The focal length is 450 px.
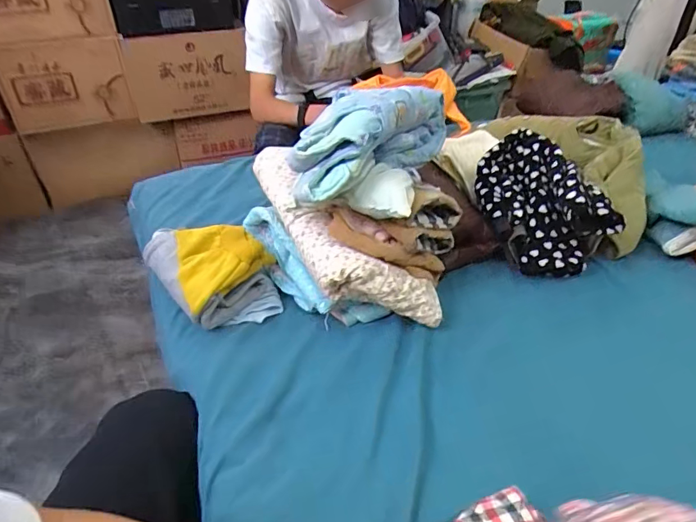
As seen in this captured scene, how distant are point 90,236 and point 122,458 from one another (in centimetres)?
126.6

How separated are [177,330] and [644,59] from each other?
1.66 metres

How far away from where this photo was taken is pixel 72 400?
43.04 inches

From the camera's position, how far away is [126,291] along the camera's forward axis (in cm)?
140.7

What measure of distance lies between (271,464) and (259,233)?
1.294 feet

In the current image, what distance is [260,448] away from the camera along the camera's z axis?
50.4 cm

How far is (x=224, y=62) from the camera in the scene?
1.58m

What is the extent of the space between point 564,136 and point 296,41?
735mm

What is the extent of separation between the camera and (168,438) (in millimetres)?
568

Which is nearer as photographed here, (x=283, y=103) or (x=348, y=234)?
(x=348, y=234)

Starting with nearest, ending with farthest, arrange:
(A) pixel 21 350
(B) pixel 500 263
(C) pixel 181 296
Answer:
(C) pixel 181 296 < (B) pixel 500 263 < (A) pixel 21 350

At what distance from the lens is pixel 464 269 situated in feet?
2.53

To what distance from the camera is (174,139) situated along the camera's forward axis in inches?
68.42

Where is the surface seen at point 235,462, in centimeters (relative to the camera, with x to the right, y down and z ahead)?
(-12.5, 22.3, 49.3)

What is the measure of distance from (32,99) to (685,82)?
2.05m

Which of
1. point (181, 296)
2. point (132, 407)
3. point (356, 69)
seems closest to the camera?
point (132, 407)

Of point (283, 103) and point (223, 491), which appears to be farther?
point (283, 103)

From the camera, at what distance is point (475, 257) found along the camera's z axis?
768 millimetres

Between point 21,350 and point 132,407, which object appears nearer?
point 132,407

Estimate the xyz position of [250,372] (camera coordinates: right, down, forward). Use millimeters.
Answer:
(-130, 149, 598)

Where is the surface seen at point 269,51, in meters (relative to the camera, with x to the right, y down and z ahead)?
(-0.210, -0.563, 1.200)

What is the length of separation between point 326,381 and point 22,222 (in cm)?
157.3

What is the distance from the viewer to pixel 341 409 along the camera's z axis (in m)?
0.55
